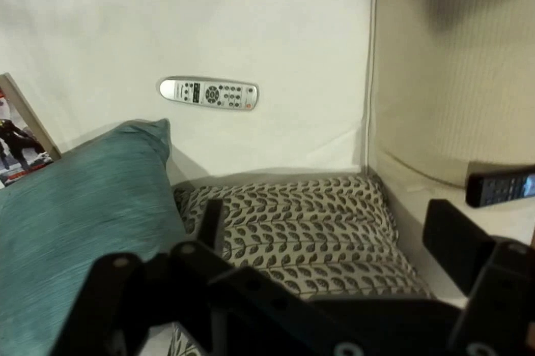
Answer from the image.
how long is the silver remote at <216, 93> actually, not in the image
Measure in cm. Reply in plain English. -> Approximately 17.0 cm.
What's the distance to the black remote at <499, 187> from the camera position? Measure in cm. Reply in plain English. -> Its depth is about 52.1 cm.
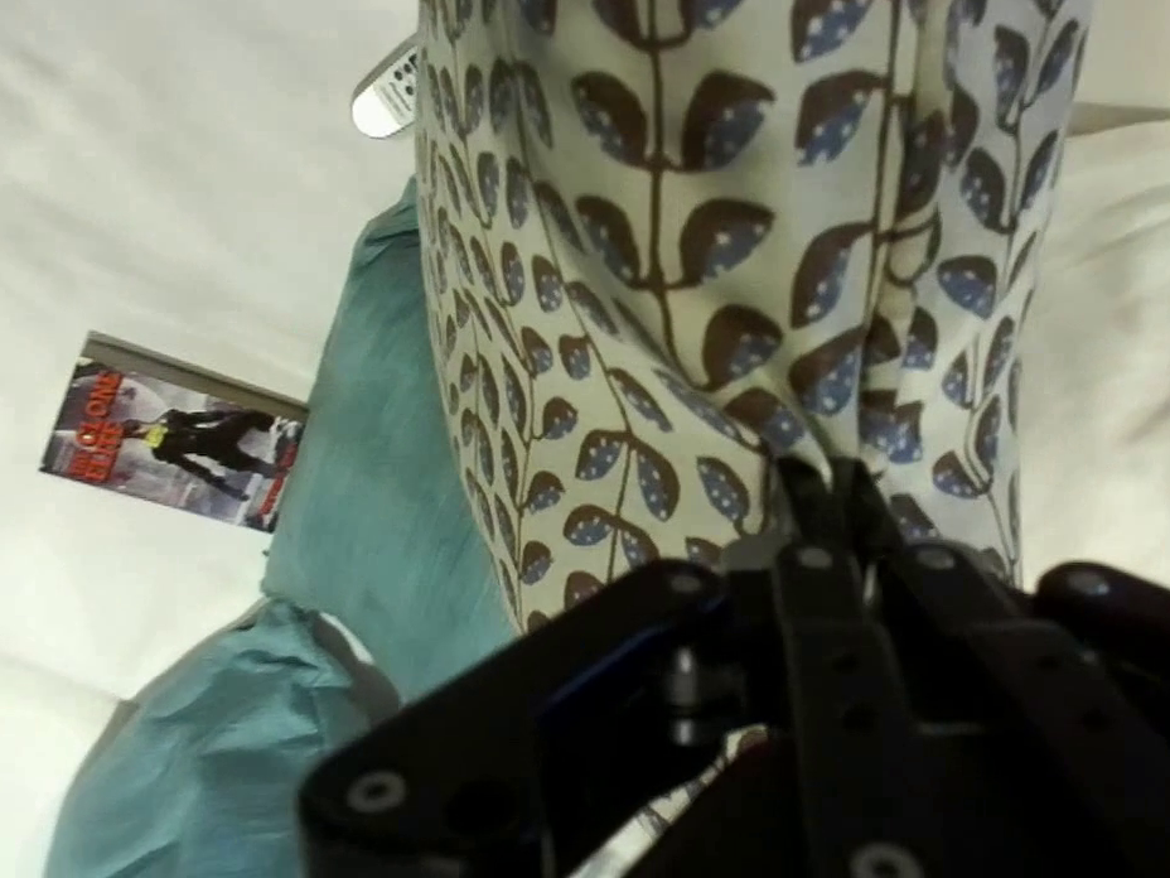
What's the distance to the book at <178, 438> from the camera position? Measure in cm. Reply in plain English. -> Its depth is about 68.5 cm.
